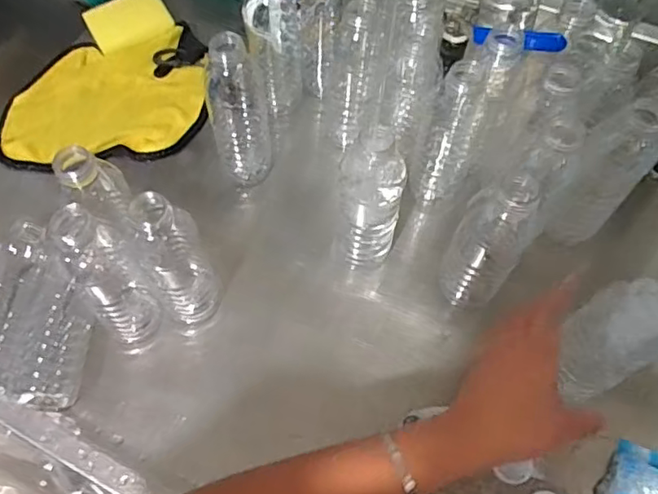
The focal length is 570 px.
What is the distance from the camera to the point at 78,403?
51.2 centimetres

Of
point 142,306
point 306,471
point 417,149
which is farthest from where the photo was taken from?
point 417,149

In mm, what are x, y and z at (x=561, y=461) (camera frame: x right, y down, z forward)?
(197, 182, 496)

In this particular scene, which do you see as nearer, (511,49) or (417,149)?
(511,49)

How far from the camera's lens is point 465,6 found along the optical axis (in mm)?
560

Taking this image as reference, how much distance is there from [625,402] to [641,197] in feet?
0.922

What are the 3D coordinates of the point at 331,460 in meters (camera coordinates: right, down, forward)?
(0.002, 0.136, 0.364)

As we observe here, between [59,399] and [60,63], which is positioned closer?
[59,399]

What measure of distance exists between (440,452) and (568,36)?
1.244 feet

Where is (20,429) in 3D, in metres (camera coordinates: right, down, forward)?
(-0.279, 0.165, 0.503)

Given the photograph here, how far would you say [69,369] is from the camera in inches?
20.50

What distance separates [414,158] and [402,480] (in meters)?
0.348

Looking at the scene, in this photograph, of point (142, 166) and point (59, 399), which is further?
point (142, 166)

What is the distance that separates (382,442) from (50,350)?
0.310m

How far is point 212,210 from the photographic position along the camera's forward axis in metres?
0.621

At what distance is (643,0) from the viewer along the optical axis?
0.525m

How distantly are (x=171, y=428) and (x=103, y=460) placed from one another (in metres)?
0.061

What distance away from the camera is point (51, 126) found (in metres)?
0.667

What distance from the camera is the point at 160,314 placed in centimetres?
55.9

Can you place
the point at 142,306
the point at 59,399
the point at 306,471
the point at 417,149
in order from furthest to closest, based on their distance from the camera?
the point at 417,149, the point at 142,306, the point at 59,399, the point at 306,471

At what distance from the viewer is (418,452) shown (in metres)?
0.386

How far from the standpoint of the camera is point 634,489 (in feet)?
1.529

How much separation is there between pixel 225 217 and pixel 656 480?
0.462 m
